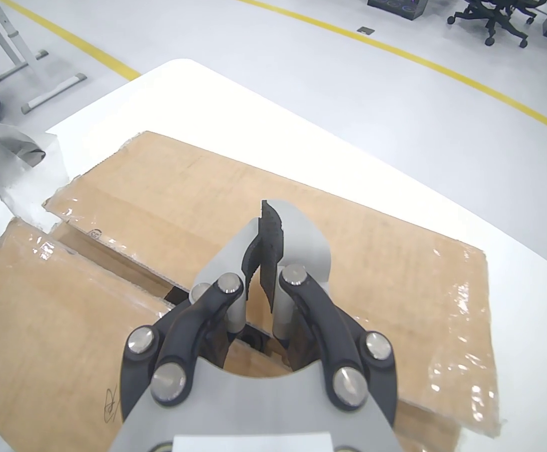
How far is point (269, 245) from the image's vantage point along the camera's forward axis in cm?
10.7

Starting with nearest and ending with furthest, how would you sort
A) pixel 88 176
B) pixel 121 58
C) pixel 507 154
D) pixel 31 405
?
pixel 31 405, pixel 88 176, pixel 507 154, pixel 121 58

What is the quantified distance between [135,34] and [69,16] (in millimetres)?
1026

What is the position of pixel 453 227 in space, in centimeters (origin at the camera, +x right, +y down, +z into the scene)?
(27.0, 0.4, 36.1)

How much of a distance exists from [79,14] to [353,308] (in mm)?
3445

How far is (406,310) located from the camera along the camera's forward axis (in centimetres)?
15.2

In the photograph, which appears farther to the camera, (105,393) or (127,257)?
(127,257)

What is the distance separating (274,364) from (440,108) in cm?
179.2

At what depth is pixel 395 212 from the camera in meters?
0.375

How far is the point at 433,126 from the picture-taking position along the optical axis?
4.374 feet

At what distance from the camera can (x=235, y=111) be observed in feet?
1.593

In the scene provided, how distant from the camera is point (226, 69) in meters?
1.558

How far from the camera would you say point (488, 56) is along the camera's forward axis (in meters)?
1.693

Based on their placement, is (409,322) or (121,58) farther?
(121,58)

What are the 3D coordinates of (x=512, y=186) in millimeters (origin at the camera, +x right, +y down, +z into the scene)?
(1193, -194, 1156)

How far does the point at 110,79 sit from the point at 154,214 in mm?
1945

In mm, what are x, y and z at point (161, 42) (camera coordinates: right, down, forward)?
(-874, -1420, 1727)

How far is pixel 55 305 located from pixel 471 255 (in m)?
0.288

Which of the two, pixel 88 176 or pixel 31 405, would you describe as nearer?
pixel 31 405

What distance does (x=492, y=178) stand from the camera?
1.178 m

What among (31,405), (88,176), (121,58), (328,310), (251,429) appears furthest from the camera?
(121,58)

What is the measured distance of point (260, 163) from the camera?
1.387ft

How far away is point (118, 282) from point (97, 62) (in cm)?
225.9
